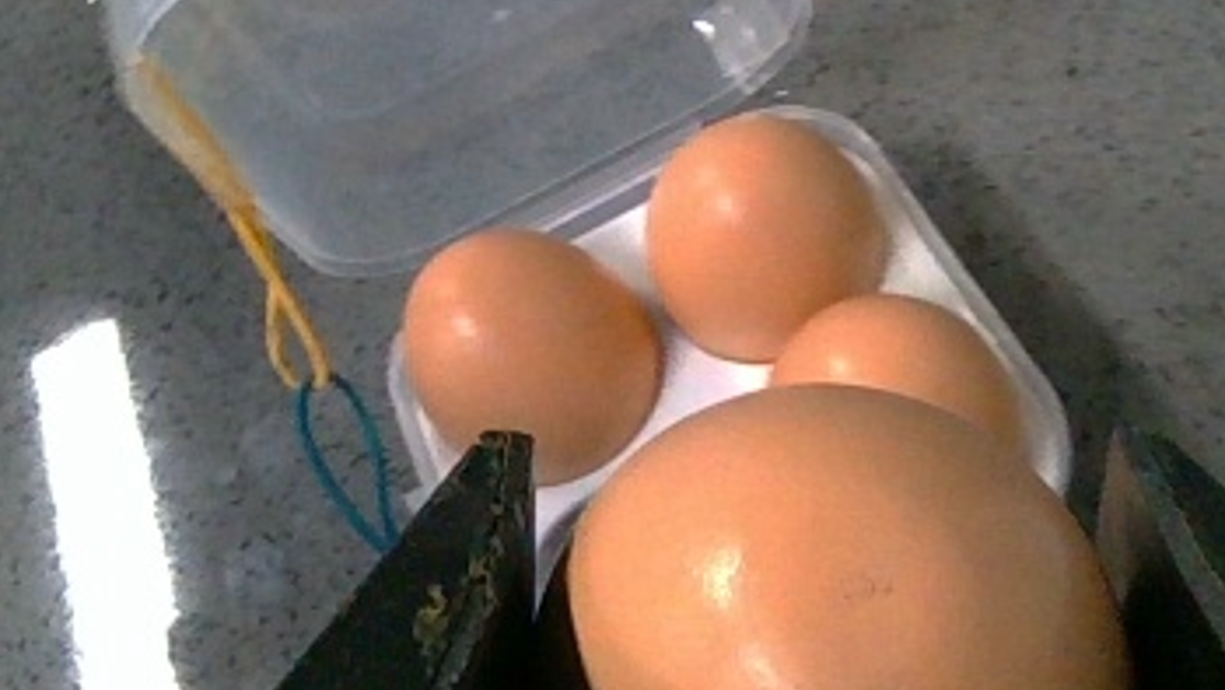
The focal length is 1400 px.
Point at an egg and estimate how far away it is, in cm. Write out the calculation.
Location: (764, 229)
Endpoints: (661, 297), (852, 165)
Apparent size = √((852 - 661)² + (297 - 165)²) = 232 px
Physical size ≈ 3.9 cm
Distance from the camera = focal length × physical size / apparent size = 1400 × 3.9 / 232 = 23.5 cm
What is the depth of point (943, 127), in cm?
29.6
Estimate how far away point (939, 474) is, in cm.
8.9
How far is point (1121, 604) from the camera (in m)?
0.089
